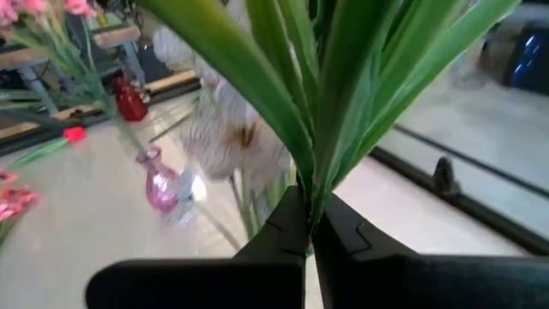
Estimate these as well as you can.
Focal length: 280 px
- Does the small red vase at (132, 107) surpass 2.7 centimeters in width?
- yes
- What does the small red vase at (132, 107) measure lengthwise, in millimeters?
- about 122 millimeters
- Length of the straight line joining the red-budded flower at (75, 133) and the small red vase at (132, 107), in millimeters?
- about 150 millimeters
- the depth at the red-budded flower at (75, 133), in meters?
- about 0.691 meters
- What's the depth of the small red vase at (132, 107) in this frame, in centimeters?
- about 72.5 centimeters
